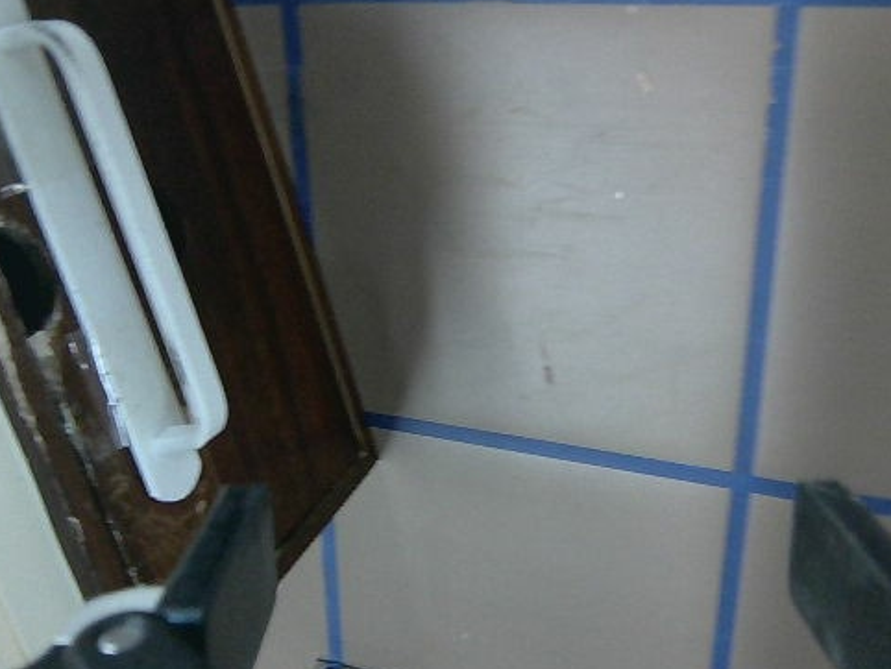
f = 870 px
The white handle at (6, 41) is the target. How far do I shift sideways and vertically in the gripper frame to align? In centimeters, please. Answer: 17.3 to the left; 9.4 up
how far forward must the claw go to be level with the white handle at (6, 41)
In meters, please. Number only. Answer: 0.156
